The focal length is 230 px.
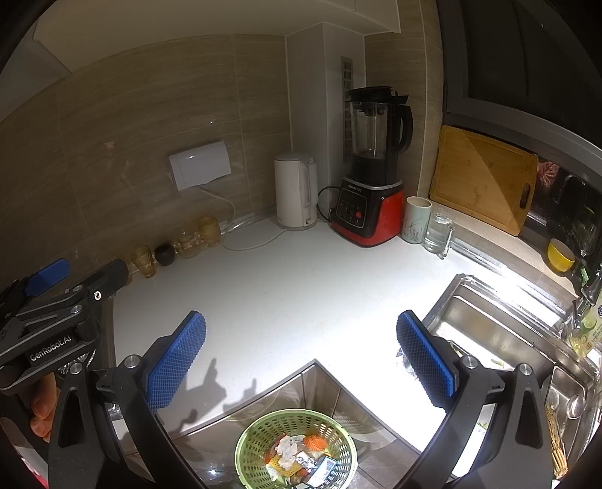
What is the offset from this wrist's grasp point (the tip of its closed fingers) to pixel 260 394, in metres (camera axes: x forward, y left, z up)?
(0.230, 0.075, -0.233)

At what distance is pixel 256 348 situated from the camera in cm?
43.9

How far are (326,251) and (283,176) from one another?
0.28 metres

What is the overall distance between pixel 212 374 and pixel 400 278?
518 millimetres

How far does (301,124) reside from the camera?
0.76 m

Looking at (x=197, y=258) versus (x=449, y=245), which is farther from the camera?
(x=197, y=258)

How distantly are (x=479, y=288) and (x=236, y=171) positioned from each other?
0.89 meters

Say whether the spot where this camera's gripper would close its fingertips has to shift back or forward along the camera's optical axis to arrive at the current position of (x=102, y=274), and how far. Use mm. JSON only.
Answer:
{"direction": "back", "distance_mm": 28}

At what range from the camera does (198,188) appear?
27.74 inches

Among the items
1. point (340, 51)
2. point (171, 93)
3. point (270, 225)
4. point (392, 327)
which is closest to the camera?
point (392, 327)

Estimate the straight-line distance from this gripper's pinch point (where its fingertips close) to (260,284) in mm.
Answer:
489

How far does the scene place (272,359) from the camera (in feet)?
1.37

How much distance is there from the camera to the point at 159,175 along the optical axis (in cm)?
60.0

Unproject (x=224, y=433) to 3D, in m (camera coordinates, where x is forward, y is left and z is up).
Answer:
(0.351, 0.160, -0.390)

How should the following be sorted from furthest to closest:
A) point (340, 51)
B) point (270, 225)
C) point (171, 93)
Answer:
point (270, 225) > point (340, 51) > point (171, 93)

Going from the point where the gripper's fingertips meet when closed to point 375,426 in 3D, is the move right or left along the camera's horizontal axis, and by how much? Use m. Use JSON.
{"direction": "right", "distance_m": 0.140}

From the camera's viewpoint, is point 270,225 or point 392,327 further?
point 270,225

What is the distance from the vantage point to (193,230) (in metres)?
0.74

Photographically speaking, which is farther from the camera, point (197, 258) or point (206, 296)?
point (197, 258)

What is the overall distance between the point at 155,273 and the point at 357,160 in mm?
736

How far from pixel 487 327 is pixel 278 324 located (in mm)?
639

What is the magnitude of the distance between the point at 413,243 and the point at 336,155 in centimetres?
39.9

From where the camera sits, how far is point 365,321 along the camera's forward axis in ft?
1.58

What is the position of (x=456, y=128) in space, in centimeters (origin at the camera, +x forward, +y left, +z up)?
(60.3, -55.2, 42.4)

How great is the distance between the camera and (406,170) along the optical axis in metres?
0.72

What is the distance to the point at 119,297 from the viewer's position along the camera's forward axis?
556 mm

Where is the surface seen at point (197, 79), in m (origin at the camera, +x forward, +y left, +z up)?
(0.523, 0.319, 0.519)
